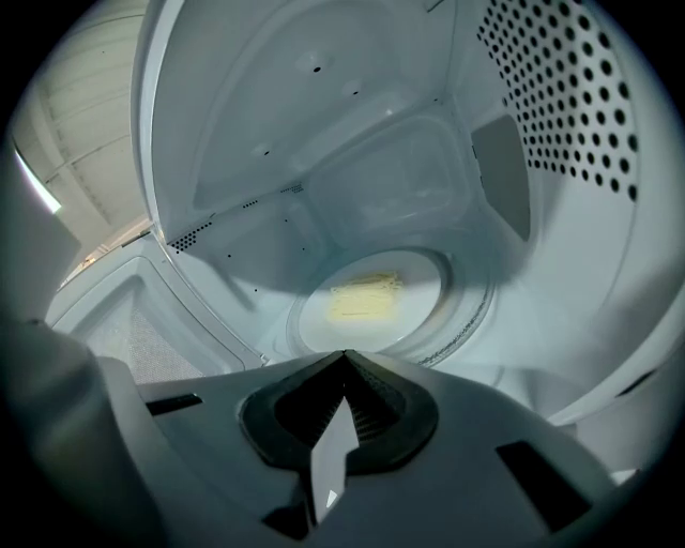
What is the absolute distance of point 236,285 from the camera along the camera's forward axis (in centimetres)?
20.5

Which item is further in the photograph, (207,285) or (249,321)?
(249,321)

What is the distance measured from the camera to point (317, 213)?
1.132ft

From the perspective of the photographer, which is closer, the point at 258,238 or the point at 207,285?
the point at 207,285

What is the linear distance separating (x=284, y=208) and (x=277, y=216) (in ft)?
0.087

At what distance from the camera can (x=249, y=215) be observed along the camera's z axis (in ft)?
0.775

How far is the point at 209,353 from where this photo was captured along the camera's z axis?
6.09 inches

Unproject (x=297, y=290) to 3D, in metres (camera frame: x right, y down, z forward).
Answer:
(-0.088, 0.032, 0.287)

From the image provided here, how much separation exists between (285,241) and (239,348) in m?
0.194

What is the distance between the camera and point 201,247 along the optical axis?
0.555 ft

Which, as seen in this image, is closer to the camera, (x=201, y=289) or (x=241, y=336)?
(x=201, y=289)

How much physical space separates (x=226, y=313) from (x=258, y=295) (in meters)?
0.055

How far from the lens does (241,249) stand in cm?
21.9

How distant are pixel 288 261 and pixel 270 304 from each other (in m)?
0.086

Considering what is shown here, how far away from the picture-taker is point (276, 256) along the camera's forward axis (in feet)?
0.886

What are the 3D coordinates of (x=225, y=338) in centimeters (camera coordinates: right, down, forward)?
(-15.8, 8.7, 17.7)

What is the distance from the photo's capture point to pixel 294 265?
29.8cm

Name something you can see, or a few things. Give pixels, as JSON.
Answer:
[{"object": "turntable", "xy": [477, 310]}, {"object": "pale yellow food", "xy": [364, 297]}]
